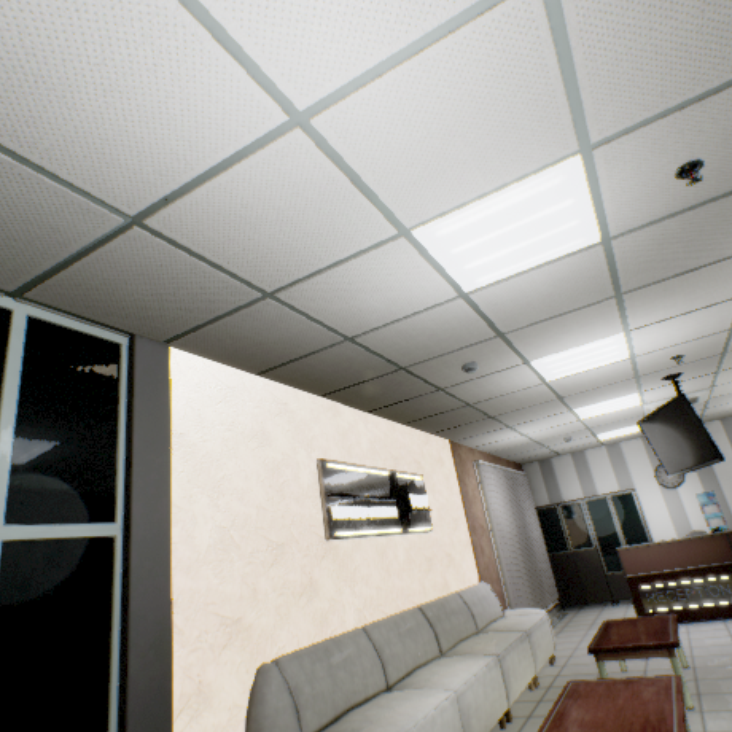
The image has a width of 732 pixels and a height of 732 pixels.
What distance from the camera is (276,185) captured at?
2374 mm

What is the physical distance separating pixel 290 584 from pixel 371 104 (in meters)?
3.58

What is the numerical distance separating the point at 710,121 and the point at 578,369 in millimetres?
3823

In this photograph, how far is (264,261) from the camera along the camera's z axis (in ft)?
9.65

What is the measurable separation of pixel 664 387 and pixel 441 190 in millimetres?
6405

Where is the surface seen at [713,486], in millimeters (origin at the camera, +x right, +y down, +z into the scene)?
(7418, 2548, 10845)

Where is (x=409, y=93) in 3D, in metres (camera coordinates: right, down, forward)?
(0.18, -1.09, 2.00)

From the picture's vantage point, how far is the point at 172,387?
12.1ft

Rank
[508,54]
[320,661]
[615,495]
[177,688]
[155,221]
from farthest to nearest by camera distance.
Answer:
[615,495] > [320,661] > [177,688] > [155,221] > [508,54]

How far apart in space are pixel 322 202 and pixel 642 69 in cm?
150

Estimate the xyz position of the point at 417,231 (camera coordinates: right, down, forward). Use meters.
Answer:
(0.30, -0.77, 2.89)

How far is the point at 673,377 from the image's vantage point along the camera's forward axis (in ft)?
22.4

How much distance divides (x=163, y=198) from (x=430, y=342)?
2658 millimetres

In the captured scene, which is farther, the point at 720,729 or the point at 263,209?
the point at 720,729

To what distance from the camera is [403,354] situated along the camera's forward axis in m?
4.62

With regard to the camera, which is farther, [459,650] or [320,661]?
[459,650]

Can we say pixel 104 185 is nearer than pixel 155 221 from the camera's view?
Yes

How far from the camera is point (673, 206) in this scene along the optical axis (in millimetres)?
3037

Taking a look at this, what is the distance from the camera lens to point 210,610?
11.2 feet

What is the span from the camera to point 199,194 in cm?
236

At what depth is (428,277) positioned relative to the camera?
3397 mm

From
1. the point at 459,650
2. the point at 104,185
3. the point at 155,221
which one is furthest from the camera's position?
the point at 459,650

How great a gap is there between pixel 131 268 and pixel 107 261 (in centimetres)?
12
